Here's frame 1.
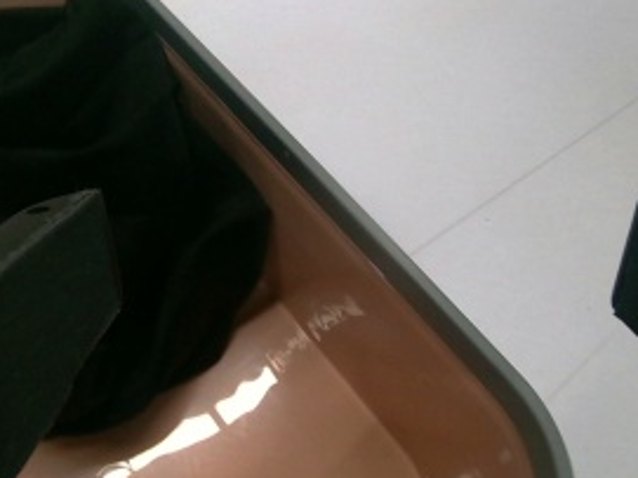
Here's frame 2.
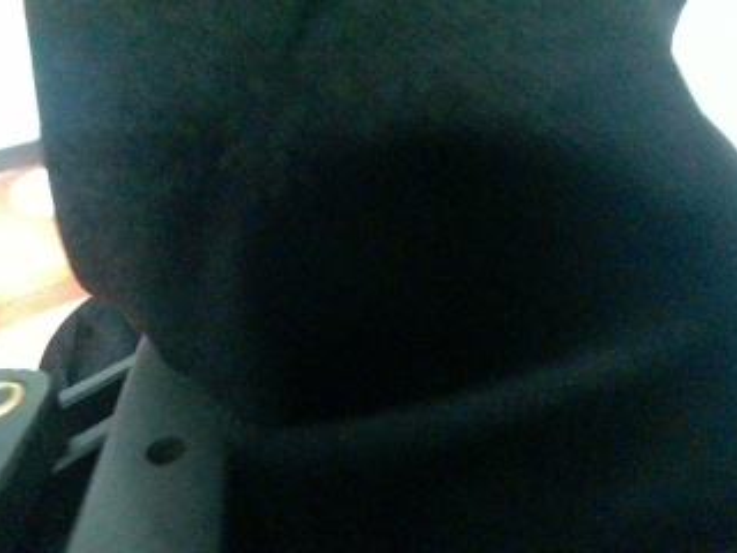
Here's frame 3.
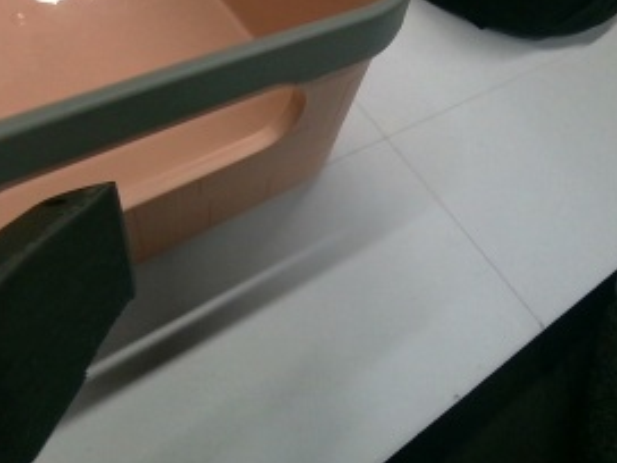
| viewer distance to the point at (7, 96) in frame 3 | 202 millimeters. |
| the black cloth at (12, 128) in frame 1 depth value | 149 millimeters. |
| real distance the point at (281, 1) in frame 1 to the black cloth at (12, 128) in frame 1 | 252 millimeters. |
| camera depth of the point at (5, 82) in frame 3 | 204 millimeters. |
